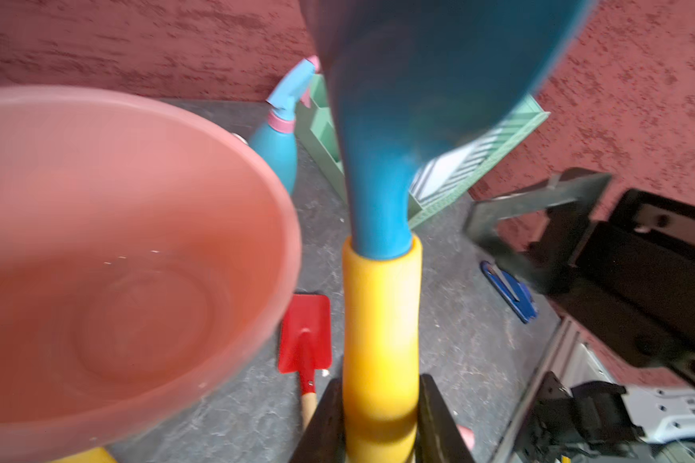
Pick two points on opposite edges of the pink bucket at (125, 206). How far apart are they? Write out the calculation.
Real size ≈ 21.1 cm
Edges: (150, 99), (150, 426)
Apparent size = 426 - 99 = 327 px
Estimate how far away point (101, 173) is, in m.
0.219
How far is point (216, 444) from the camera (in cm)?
26.7
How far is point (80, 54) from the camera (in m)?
0.358
